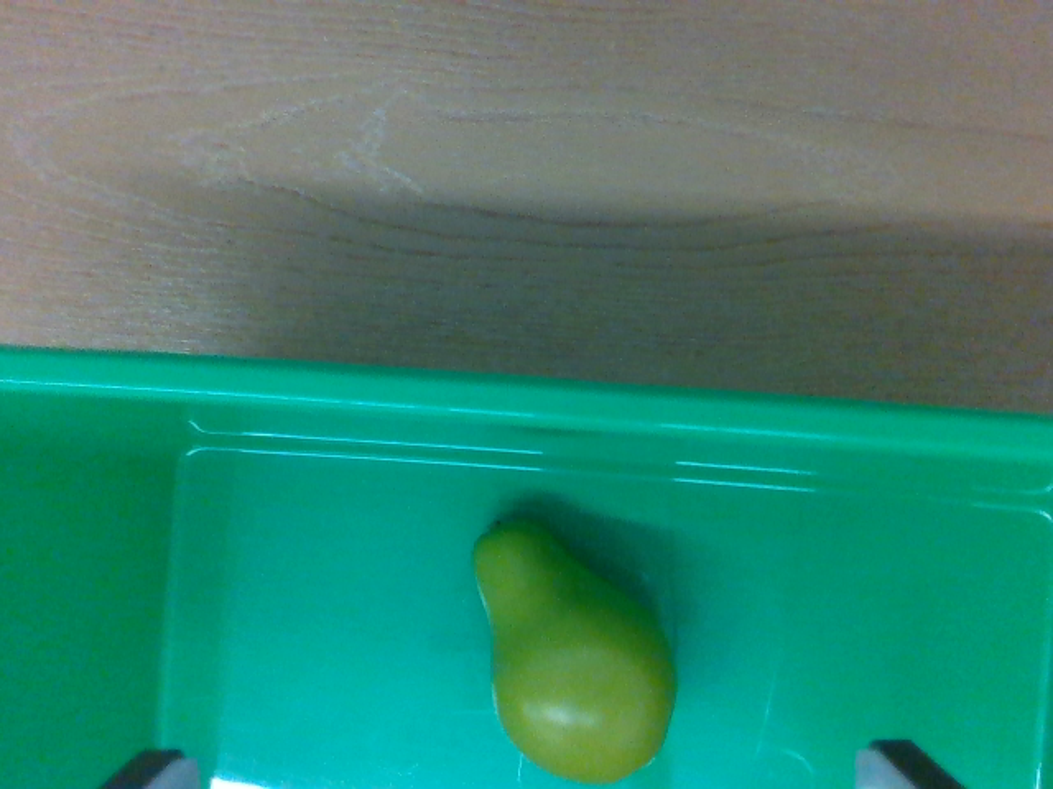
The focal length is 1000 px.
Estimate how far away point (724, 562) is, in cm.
39.8
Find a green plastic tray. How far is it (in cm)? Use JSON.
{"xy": [239, 584], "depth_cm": 40.5}
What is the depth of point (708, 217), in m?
0.396
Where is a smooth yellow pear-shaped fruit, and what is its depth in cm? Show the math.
Pixel: (583, 656)
Endpoints: (494, 662), (663, 636)
Apparent span = √((663 − 494)² + (662 − 636)²) = 171 px
Actual span ≈ 6.1 cm
Distance = focal length × actual span ÷ apparent span = 1000 × 6.1 ÷ 171 = 35.7 cm
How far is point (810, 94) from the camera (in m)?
0.393
